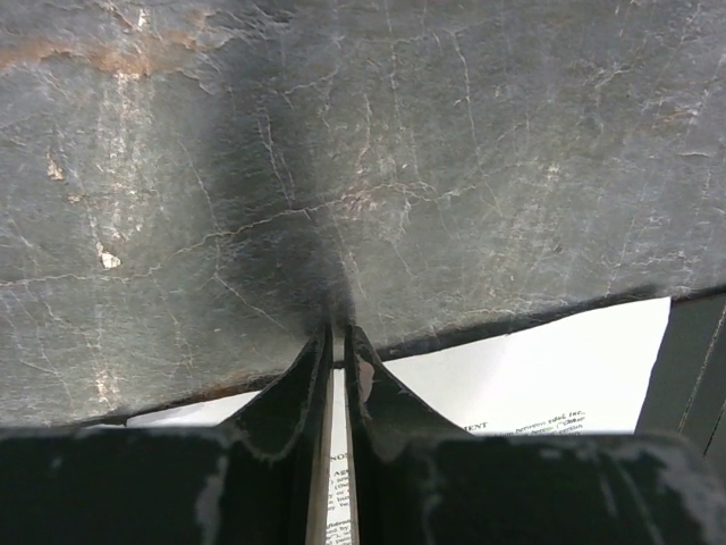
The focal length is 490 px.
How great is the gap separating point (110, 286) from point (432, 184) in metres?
0.090

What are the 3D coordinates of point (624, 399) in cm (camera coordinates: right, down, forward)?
(10.4, 5.1, 19.8)

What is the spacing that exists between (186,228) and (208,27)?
0.047 m

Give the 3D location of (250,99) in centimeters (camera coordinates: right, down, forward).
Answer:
(-2.6, -3.9, 11.0)

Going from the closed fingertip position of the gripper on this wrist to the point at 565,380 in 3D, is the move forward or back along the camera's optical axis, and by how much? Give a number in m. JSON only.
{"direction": "forward", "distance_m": 0.035}

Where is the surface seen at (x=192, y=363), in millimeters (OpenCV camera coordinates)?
(-52, 28, 145)

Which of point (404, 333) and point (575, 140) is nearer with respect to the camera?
point (575, 140)

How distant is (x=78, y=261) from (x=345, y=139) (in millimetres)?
74

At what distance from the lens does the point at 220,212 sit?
0.123 metres

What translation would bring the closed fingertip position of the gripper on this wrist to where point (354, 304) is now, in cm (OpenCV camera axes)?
(0.5, -0.9, -0.2)

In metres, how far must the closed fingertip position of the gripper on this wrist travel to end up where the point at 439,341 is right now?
0.035

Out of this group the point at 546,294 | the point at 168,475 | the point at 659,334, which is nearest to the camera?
the point at 168,475

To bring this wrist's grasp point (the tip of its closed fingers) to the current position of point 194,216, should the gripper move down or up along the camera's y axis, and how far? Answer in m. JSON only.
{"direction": "up", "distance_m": 0.033}

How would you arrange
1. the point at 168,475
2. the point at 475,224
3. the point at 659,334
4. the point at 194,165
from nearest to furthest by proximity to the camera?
the point at 168,475 < the point at 194,165 < the point at 475,224 < the point at 659,334

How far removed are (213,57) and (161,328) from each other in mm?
75

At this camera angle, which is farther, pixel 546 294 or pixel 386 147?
pixel 546 294

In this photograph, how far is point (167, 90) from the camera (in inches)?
4.14

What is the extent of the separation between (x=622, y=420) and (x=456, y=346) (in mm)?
95

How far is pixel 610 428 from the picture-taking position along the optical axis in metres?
0.207

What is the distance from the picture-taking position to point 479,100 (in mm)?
121

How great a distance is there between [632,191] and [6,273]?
0.173 meters

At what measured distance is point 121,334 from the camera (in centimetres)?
13.5

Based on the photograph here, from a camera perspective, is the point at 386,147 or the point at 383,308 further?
the point at 383,308

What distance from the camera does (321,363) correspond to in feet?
0.361

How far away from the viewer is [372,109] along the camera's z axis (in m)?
0.117

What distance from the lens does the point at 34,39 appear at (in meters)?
0.095

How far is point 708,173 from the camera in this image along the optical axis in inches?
5.85
